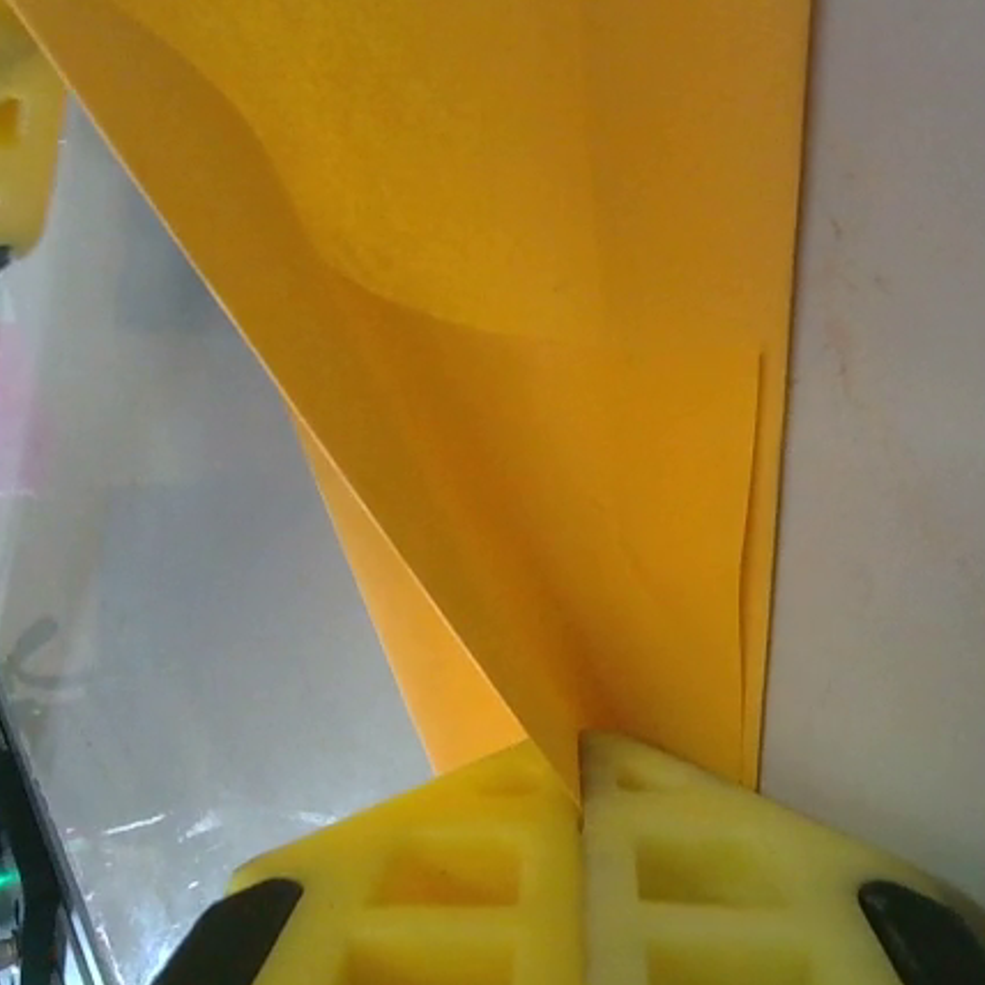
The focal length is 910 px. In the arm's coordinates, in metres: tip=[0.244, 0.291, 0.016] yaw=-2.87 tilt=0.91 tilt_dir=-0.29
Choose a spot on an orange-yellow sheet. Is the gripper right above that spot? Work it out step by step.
Orange-yellow sheet: at (468, 153)
Spot straight below the gripper: (622, 767)
Offset right in the picture ~ -0.016 m
Offset up in the picture ~ 0.067 m
Picture right, in the arm's axes = (cos(yaw), sin(yaw)) = (cos(-2.87), sin(-2.87)) = (-0.963, -0.268)
Picture up, in the arm's axes = (-sin(yaw), cos(yaw)) = (0.268, -0.963)
Move = offset right * picture right + offset up * picture up = -0.016 * (-0.963, -0.268) + 0.067 * (0.268, -0.963) = (0.033, -0.060) m
Goal = tip + move = (0.244, 0.291) + (0.033, -0.060) = (0.277, 0.231) m
Distance to move = sqrt(0.033**2 + (-0.060)**2) = 0.068 m
Lined up (within 0.02 m)? 0.068 >= 0.02, so no
